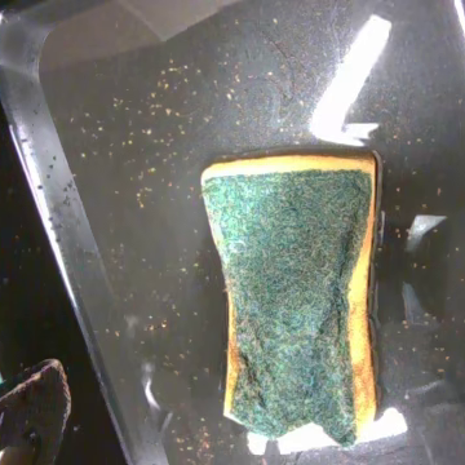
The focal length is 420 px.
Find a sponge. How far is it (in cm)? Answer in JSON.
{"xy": [291, 202], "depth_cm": 12.3}
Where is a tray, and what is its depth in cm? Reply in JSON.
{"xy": [72, 101], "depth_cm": 16.0}
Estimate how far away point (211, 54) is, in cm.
14.9
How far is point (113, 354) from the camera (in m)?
0.177
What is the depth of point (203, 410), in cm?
17.4
